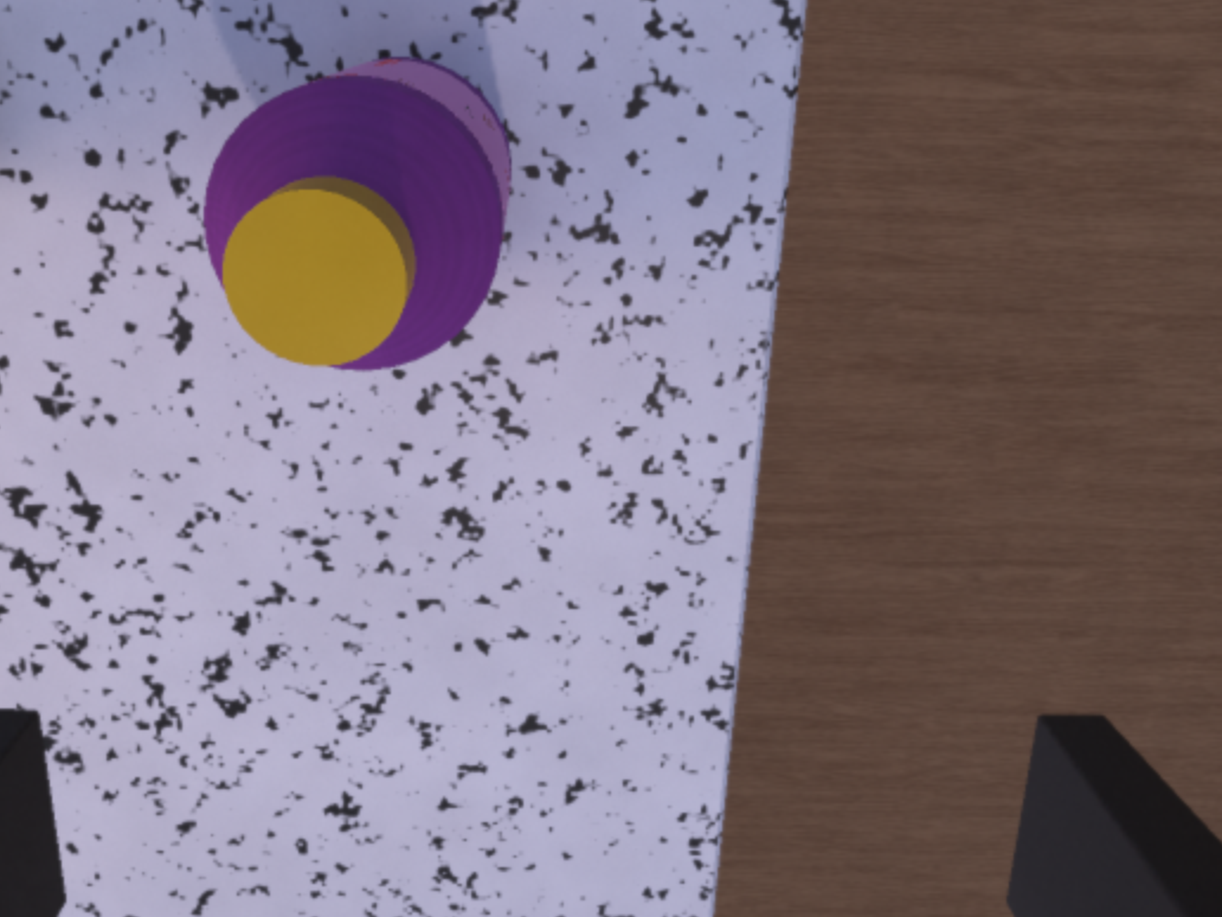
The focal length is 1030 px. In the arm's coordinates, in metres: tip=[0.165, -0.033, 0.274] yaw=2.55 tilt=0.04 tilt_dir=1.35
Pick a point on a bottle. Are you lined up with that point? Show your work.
Bottle: at (361, 214)
Where the gripper would land: (539, 269)
Error right in the picture ~ -0.029 m
Error up in the picture ~ 0.040 m
Picture right, in the arm's axes = (cos(yaw), sin(yaw)) = (cos(2.55), sin(2.55)) = (-0.830, 0.558)
Picture up, in the arm's axes = (-sin(yaw), cos(yaw)) = (-0.558, -0.830)
Move = error right * picture right + error up * picture up = -0.029 * (-0.830, 0.558) + 0.040 * (-0.558, -0.830) = (0.002, -0.049) m
Target = tip + move = (0.165, -0.033) + (0.002, -0.049) = (0.167, -0.082) m
Length of the move = sqrt(0.002**2 + (-0.049)**2) = 0.049 m
Lined up (within 0.02 m)? 0.049 >= 0.02, so no
